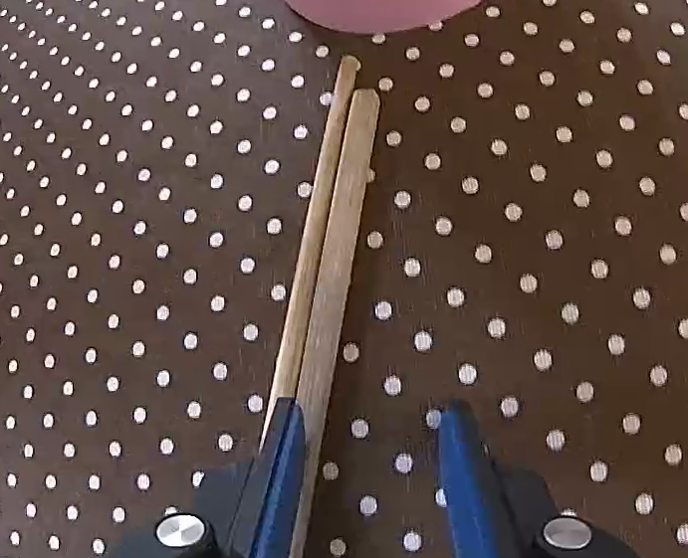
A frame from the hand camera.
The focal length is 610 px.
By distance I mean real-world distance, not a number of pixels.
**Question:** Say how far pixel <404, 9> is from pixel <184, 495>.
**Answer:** 13.4 cm

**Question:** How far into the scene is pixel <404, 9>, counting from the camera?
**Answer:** 15.1 cm

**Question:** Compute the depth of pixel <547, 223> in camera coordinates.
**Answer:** 13.0 cm

